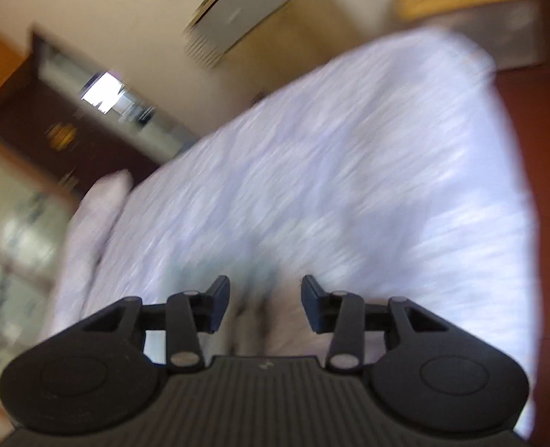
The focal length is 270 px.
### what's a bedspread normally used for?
it's used to cover a bed, keeping it neat and adding some warmth.

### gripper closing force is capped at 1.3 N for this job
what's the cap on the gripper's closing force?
it's capped at 1.3 N.

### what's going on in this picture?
a black two-fingered gripper is held over a pale lilac and white patterned bedspread, with a blurry, tilted room behind it.

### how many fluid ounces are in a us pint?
there are 16 us fluid ounces in a us pint.

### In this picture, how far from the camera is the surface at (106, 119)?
215.9 centimeters, roughly.

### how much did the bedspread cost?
i can't tell the price from a photo.

